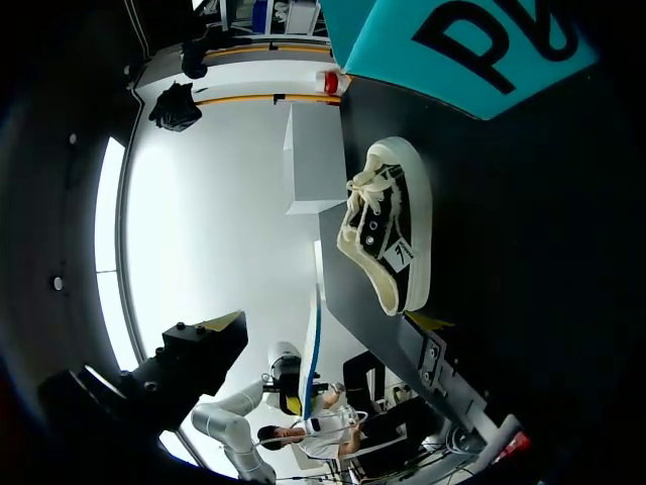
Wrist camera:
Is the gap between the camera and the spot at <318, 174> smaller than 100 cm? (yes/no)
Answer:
yes
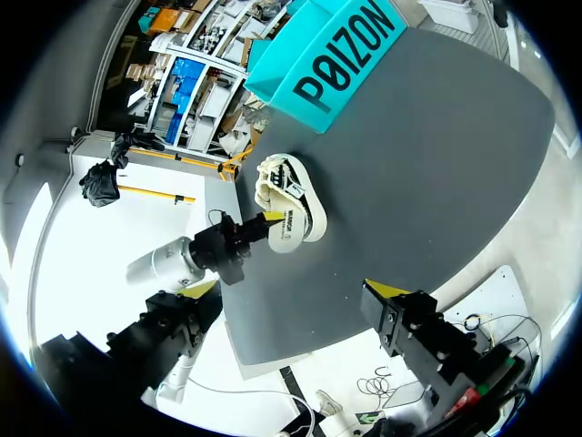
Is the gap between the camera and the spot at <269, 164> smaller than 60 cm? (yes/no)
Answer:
yes
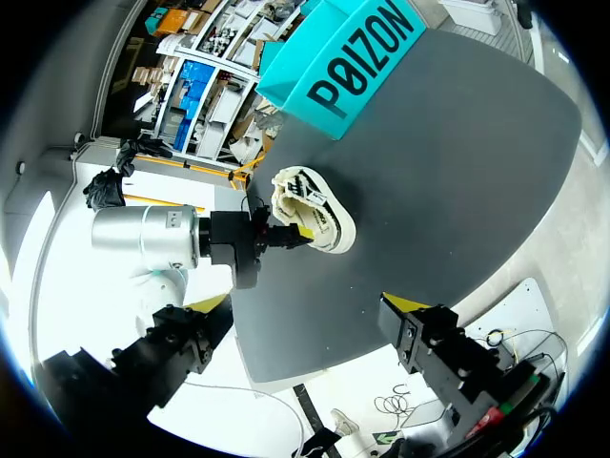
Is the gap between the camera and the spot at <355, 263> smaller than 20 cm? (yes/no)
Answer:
no
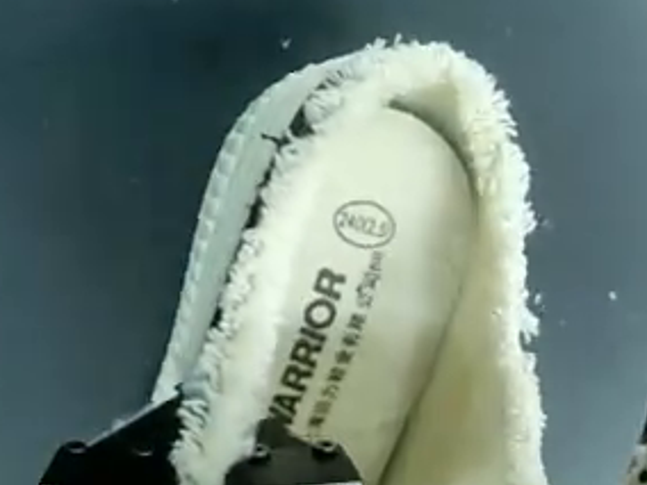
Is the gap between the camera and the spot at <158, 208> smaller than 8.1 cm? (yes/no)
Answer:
no
